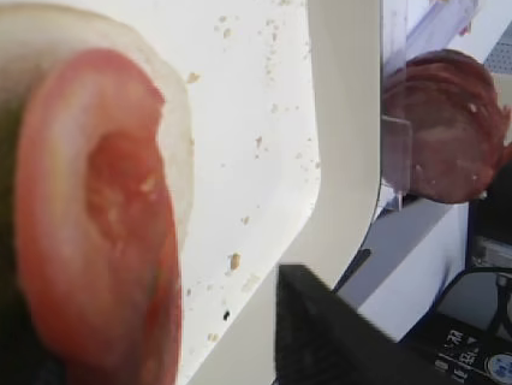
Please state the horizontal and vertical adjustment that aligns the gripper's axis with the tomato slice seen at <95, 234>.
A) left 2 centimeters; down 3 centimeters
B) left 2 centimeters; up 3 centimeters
B)
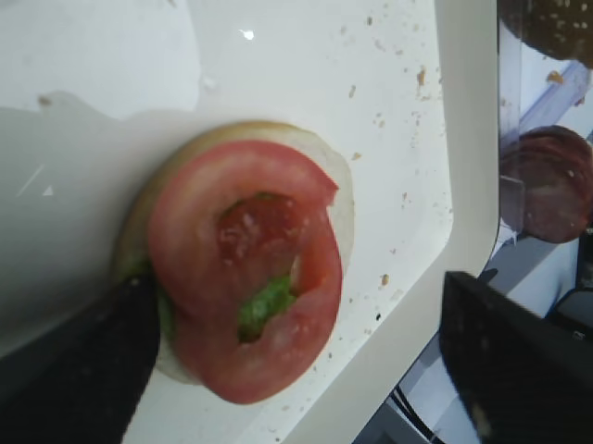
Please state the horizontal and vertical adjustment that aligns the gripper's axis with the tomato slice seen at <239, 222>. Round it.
left 2 centimeters; up 2 centimeters
